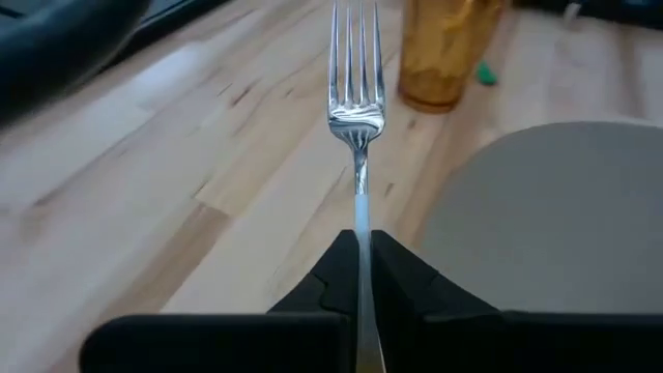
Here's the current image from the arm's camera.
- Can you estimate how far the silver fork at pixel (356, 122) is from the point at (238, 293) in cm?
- about 13 centimeters
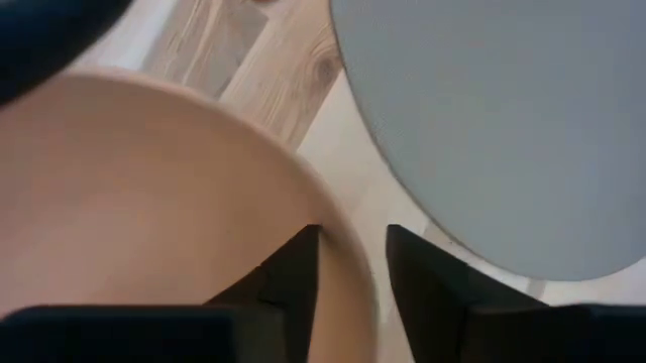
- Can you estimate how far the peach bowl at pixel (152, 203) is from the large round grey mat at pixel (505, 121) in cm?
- about 20 centimeters
